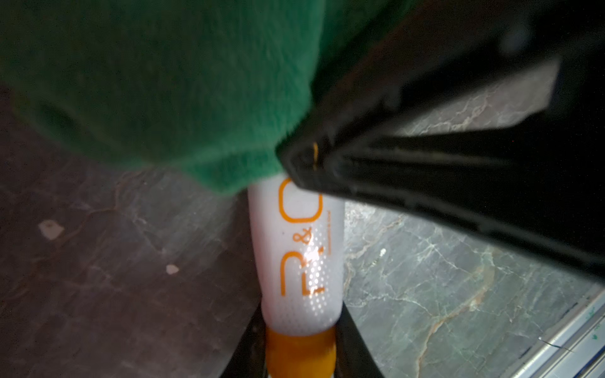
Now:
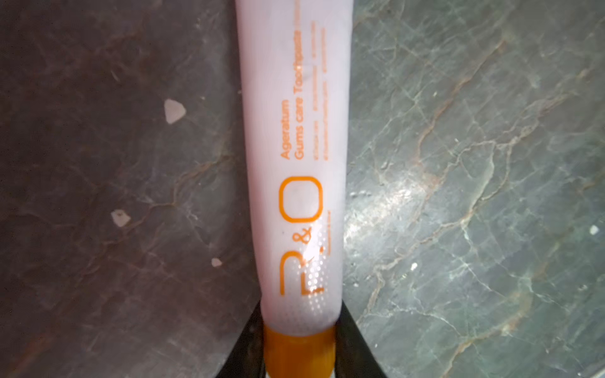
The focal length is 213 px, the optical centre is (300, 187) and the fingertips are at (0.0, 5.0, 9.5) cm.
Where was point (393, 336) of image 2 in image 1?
[368, 326]
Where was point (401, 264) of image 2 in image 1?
[370, 251]
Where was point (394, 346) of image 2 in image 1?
[370, 335]
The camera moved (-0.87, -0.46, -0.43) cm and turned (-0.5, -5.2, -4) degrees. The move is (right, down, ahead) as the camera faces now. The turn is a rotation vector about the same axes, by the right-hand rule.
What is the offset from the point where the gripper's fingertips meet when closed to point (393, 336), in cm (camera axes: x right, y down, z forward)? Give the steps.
Same point in image 1: (368, 326)
Lens distortion: small
With the camera's turn undone = (368, 326) rotated by (0.5, 5.2, 4) degrees = (379, 333)
Disparity in x = 379 − 393 = -14 px
Pixels from centre = 379 − 300 = 79 px
Depth = (focal length × move right − pixels from centre × move ahead) / disparity = (213 × (-0.87) − 79 × (-0.43)) / (-14) = (-185.31 − (-33.97)) / (-14) = -151.34 / (-14) = 10.8 cm
Right of the camera ≈ 4.8 cm
Down from the camera ≈ 7.1 cm
Offset = (right, down, depth) − fingertips = (4.8, 7.1, 10.8) − (0.0, 5.0, 9.5) = (4.8, 2.1, 1.3) cm
Is that point where the fingertips would close? no
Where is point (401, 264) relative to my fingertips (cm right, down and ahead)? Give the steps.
Same point in image 1: (370, 251)
Lens distortion: small
With the camera's turn undone = (370, 251) rotated by (0.5, 5.2, 4) degrees = (387, 257)
Disparity in x = 387 − 401 = -14 px
Pixels from centre = 387 − 300 = 87 px
Depth = (focal length × move right − pixels from centre × move ahead) / disparity = (213 × (-0.87) − 87 × (-0.43)) / (-14) = (-185.31 − (-37.41)) / (-14) = -147.9 / (-14) = 10.6 cm
Right of the camera ≈ 5.1 cm
Down from the camera ≈ 3.6 cm
Offset = (right, down, depth) − fingertips = (5.1, 3.6, 10.6) − (0.0, 5.0, 9.5) = (5.1, -1.4, 1.1) cm
Is that point where the fingertips would close? no
